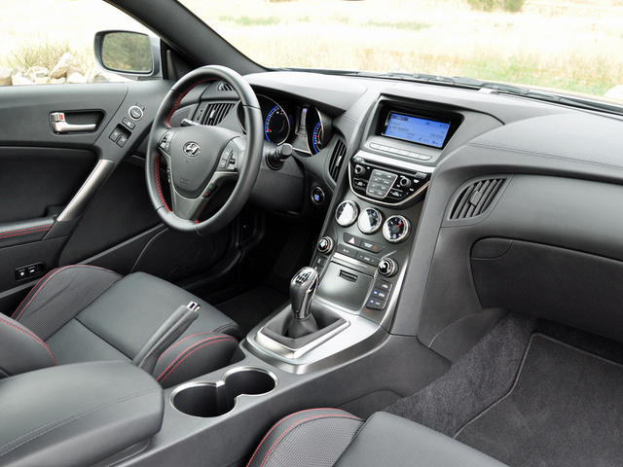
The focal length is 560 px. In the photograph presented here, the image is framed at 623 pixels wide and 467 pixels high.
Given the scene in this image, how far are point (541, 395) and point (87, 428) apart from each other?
1519 mm

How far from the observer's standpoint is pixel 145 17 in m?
2.02

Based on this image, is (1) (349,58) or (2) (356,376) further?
(1) (349,58)

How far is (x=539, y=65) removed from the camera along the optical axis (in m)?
1.73

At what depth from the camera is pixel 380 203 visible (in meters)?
1.66

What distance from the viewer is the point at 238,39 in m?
2.29

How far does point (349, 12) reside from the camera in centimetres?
219

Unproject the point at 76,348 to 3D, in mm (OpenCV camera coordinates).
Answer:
(-636, 312, 1516)

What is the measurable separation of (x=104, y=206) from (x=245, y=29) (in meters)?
0.92

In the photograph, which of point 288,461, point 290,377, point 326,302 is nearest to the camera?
point 288,461

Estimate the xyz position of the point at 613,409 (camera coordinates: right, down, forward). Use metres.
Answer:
(0.96, 0.56, 1.78)

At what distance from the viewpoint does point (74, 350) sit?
4.96 feet

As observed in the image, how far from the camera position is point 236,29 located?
89.4 inches

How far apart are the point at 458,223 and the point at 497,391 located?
701mm

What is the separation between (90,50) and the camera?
2.31 metres

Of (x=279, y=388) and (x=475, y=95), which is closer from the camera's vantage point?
(x=279, y=388)

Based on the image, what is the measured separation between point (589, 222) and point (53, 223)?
1.69 m

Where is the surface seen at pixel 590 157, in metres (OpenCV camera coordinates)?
(0.67, -0.18, 1.35)

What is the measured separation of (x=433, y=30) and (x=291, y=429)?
56.8 inches

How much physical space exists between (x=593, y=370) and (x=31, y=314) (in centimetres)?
175

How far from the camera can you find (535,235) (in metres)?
1.45

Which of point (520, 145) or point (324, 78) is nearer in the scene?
point (520, 145)

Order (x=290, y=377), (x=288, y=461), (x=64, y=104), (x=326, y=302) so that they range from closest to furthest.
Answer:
(x=288, y=461) → (x=290, y=377) → (x=326, y=302) → (x=64, y=104)
